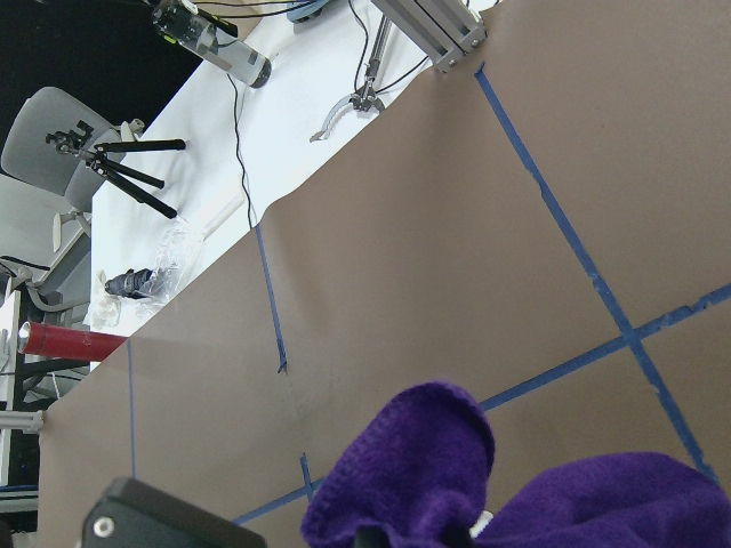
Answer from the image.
**From the camera, how far is the spot at pixel (565, 432)?**
Roughly 453 millimeters

**What's the z-distance of the spot at pixel (414, 26) from the camera?**
Roughly 565 millimeters

**Please report the distance between the lens and the spot at pixel (519, 396).**
Roughly 488 millimeters

**How far do you reckon the spot at pixel (519, 396) is from the spot at pixel (316, 346)?**
Roughly 280 millimeters

**Which is further off, the spot at pixel (546, 330) or the spot at pixel (107, 411)?**
The spot at pixel (107, 411)

**Estimate the distance from the camera to the spot at pixel (522, 441).**
Roughly 476 millimeters

